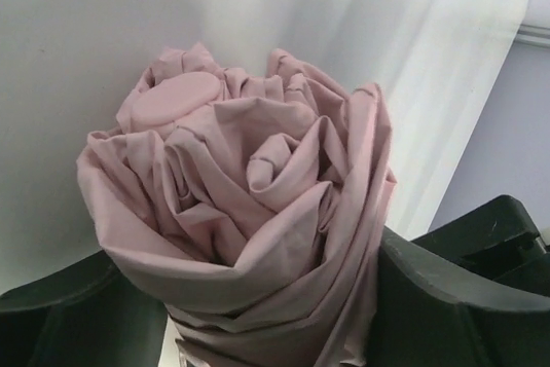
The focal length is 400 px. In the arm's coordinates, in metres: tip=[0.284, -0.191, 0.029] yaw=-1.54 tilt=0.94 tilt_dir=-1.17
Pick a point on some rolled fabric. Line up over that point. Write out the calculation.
Rolled fabric: pixel (242, 218)
Spot straight below the gripper: (209, 191)
Gap right in the image: about -0.039 m, ignoring height (the point only appears right of the landing spot because of the viewpoint)
Gap up in the image: about 0.039 m, ignoring height (the point only appears below the landing spot because of the viewpoint)
Image right, in the arm's axes = (cos(yaw), sin(yaw)) = (cos(-1.54), sin(-1.54)) = (0.031, -1.000)
Image up, in the arm's axes = (-sin(yaw), cos(yaw)) = (1.000, 0.031)
Move = gap right * image right + gap up * image up = -0.039 * (0.031, -1.000) + 0.039 * (1.000, 0.031) = (0.038, 0.040) m
Goal = tip + move = (0.284, -0.191) + (0.038, 0.040) = (0.322, -0.151) m
Length of the move = sqrt(0.038^2 + 0.040^2) = 0.055 m
Lined up to begin with (within 0.02 m)? 0.055 >= 0.02, so no
